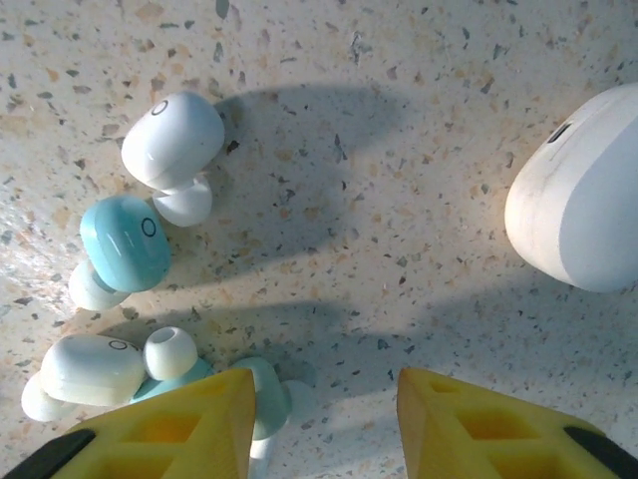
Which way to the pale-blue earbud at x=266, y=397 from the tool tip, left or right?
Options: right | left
left
